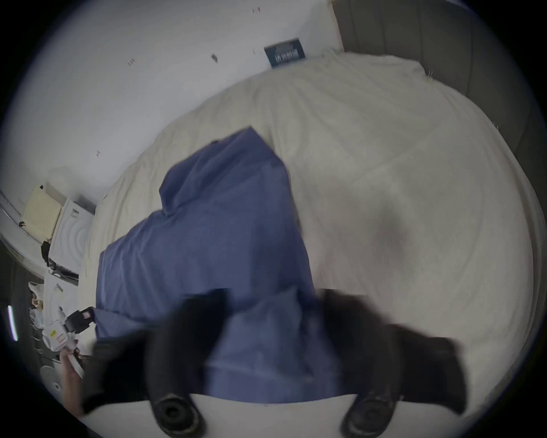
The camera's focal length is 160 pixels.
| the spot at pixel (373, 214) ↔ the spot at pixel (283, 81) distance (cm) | 46.3 |
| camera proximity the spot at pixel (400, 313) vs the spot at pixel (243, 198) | spot at pixel (400, 313) |
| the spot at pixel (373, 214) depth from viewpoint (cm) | 14.1 |
